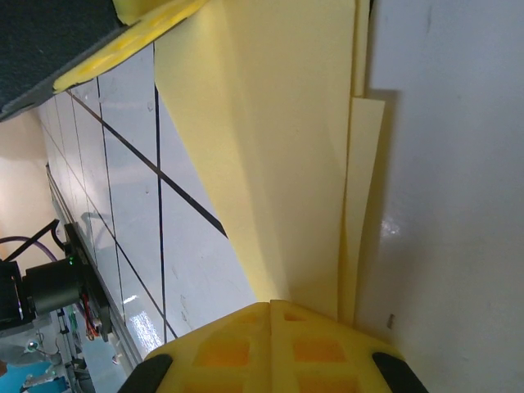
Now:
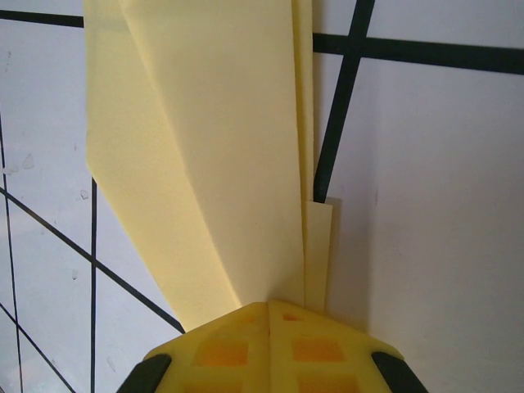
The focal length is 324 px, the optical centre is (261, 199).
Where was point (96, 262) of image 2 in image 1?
[160, 173]
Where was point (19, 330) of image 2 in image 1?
[116, 244]
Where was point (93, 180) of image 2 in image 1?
[156, 89]
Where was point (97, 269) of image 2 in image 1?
[162, 180]
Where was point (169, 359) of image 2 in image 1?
on the gripper
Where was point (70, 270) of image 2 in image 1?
[144, 185]
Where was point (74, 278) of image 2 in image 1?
[146, 192]
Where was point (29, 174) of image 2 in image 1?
[114, 97]
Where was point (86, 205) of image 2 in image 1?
[151, 115]
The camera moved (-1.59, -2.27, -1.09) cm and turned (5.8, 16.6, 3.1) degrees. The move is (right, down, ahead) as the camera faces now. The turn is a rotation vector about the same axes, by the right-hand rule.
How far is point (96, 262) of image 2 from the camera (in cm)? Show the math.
Match in image 1: (160, 173)
Lens distortion: small
Corrected for the turn = (160, 173) rotated by (-5.8, -16.6, -3.1) degrees = (43, 214)
Disparity in x = 43 - 96 = -53 px
Pixels from centre = 43 - 261 = -218 px
Depth = (focal length * move right - pixels from centre * move ahead) / disparity = (324 * (-1.59) - (-218) * (-1.09)) / (-53) = (-515.16 - 237.62) / (-53) = -752.78 / (-53) = 14.2 cm
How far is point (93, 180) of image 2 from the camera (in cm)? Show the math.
Match in image 1: (156, 89)
Lens distortion: small
Corrected for the turn = (156, 89) rotated by (-5.8, -16.6, -3.1) degrees = (37, 120)
Disparity in y = 120 - 180 = -60 px
Pixels from centre = 120 - 199 = -79 px
Depth = (focal length * move down - pixels from centre * move ahead) / disparity = (324 * (-2.27) - (-79) * (-1.09)) / (-60) = (-735.48 - 86.11) / (-60) = -821.59 / (-60) = 13.7 cm
